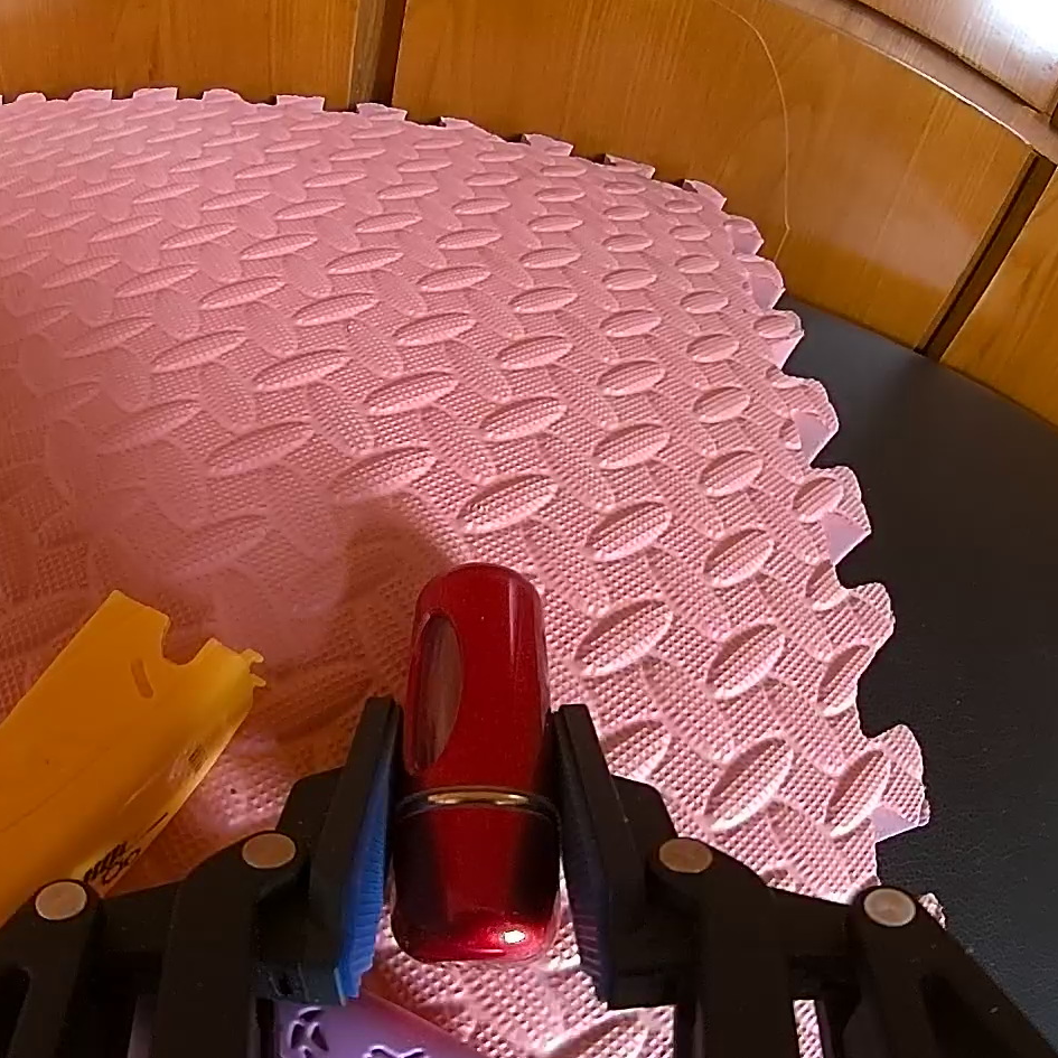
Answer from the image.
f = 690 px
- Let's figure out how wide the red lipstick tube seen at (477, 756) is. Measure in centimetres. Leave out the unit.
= 2.4
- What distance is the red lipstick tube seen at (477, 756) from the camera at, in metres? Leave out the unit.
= 0.102
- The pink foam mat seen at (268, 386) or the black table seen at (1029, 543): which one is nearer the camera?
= pink foam mat
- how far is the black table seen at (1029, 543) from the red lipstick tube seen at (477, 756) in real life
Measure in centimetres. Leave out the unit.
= 27.0
